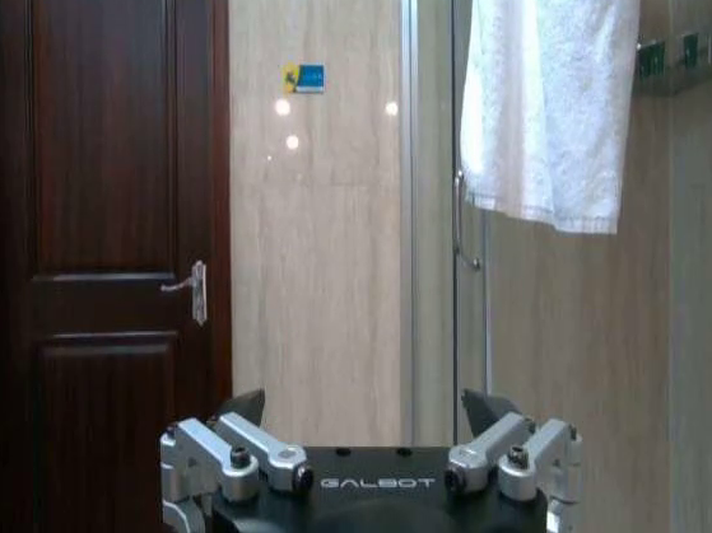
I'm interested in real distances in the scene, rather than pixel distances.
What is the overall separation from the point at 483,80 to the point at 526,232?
75.8cm

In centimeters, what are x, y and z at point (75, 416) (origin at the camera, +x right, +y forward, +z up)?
(-88.6, 127.8, -35.6)

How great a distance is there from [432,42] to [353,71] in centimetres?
25.8

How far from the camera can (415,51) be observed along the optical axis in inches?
51.24

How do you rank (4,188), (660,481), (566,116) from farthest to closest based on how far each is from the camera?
1. (660,481)
2. (4,188)
3. (566,116)

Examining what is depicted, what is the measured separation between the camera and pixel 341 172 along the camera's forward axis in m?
1.29

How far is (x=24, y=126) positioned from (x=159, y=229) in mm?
472

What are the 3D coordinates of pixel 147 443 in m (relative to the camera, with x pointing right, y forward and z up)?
(-0.671, 1.309, -0.426)

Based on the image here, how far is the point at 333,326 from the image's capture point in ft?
4.21

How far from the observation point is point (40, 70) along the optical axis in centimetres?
125.9

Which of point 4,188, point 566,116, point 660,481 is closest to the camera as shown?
point 566,116

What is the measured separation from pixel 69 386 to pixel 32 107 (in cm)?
66.5

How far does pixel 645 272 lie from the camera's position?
56.11 inches

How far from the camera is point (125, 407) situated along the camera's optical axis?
1298 mm

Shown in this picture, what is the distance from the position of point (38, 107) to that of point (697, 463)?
218.0 cm

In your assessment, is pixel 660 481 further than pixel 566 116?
Yes

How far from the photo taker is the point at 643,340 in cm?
142.7

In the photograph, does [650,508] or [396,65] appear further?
[650,508]

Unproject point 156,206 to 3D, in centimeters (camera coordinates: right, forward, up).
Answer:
(-64.1, 130.5, 14.5)

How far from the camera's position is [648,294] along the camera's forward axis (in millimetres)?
1423

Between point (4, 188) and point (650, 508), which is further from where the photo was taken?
point (650, 508)

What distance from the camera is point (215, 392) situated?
1217mm

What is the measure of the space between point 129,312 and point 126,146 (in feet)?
1.30
